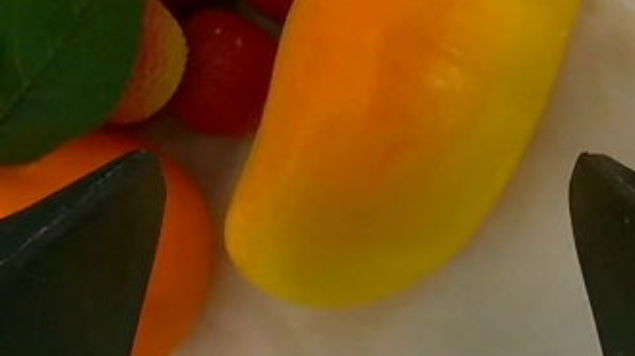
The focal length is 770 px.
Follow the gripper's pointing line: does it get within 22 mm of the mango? Yes.
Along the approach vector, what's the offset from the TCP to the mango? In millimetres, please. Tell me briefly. To be level with the mango, the gripper must still advance 23 mm.
